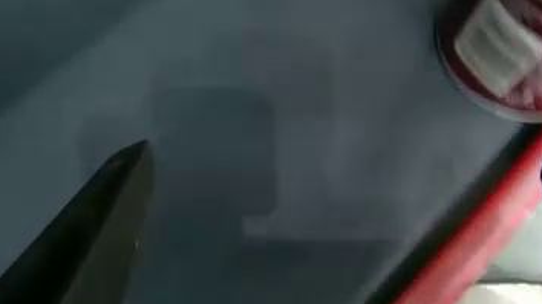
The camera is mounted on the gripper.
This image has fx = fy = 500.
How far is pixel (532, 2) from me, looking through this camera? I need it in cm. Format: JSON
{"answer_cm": 14.0}

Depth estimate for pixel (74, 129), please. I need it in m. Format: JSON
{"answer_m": 0.190}

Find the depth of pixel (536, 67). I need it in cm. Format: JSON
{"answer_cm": 15.7}

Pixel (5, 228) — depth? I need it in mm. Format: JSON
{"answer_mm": 179}

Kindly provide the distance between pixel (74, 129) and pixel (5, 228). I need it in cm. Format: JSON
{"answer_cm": 4.1}

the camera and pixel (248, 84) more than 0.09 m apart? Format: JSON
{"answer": true}

